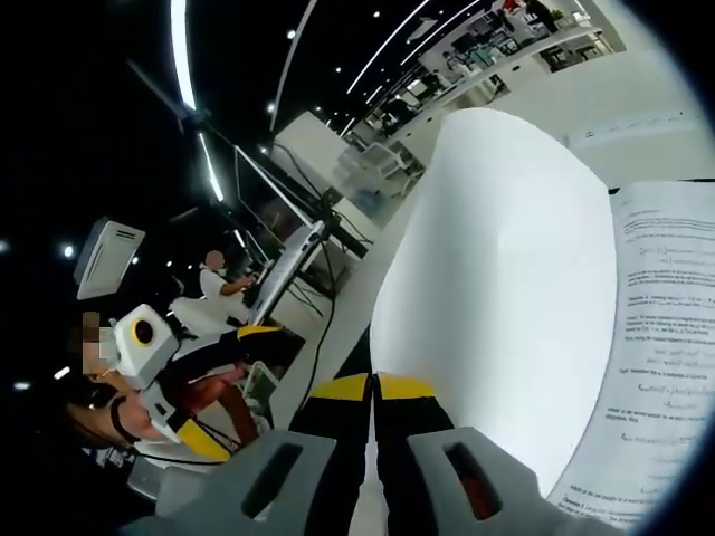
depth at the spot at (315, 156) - 3.95 metres
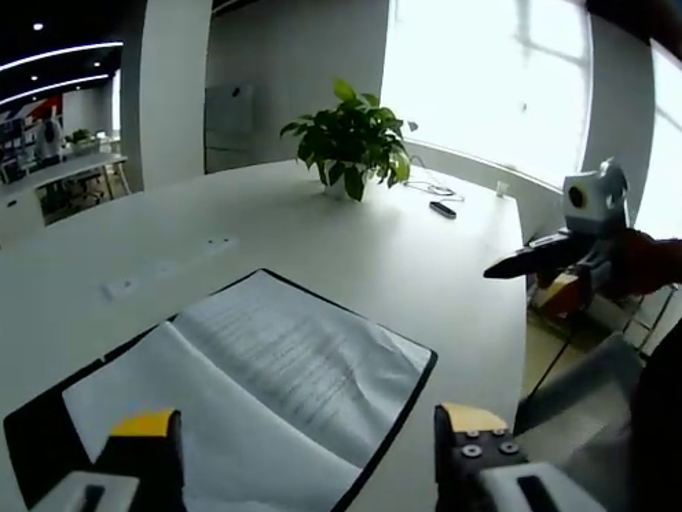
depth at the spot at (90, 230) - 0.55 metres
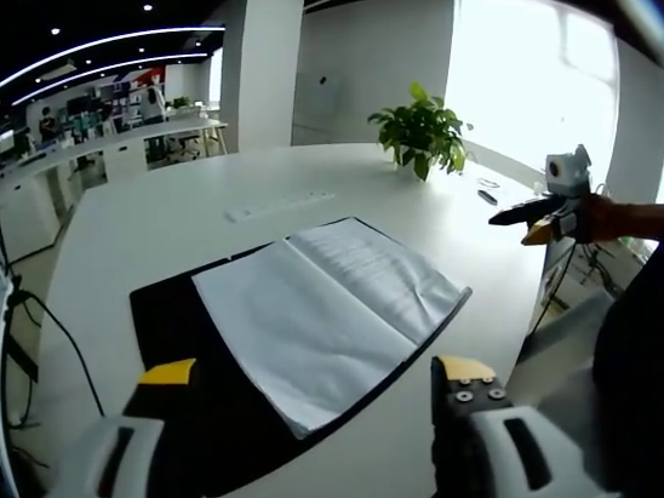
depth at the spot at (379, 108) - 2.56 metres
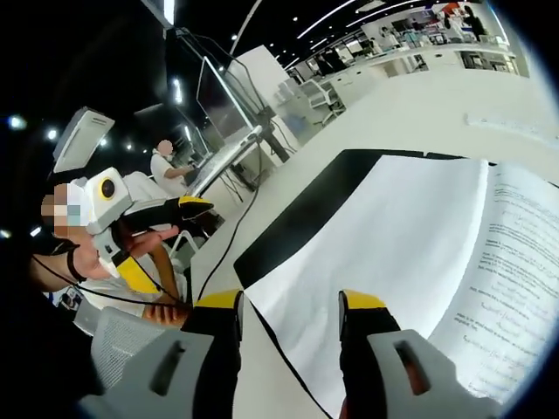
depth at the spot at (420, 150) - 0.22 metres
